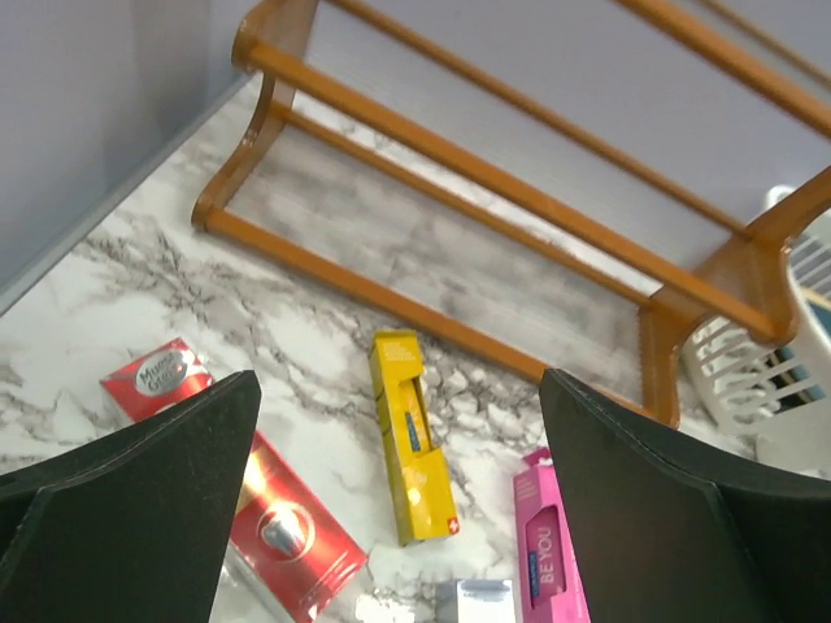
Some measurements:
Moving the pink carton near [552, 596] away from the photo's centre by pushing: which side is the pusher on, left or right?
Left.
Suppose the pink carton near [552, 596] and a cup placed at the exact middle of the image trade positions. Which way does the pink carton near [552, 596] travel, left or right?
Left.
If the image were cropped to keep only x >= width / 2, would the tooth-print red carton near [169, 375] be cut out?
Yes.
